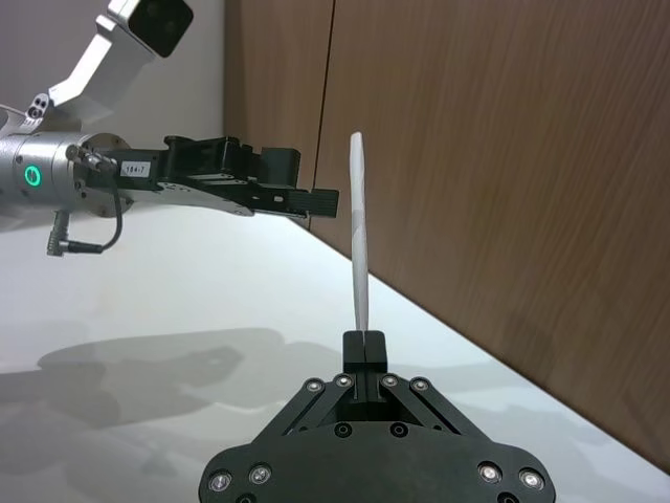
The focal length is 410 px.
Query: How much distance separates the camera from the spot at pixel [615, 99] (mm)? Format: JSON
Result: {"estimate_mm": 345}
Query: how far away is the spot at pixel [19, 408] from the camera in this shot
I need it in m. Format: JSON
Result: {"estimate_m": 0.351}
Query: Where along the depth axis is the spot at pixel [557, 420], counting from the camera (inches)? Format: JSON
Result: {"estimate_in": 16.5}
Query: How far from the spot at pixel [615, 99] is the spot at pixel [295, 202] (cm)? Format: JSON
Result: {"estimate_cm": 28.9}
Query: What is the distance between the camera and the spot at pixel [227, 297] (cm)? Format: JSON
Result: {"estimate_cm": 52.7}
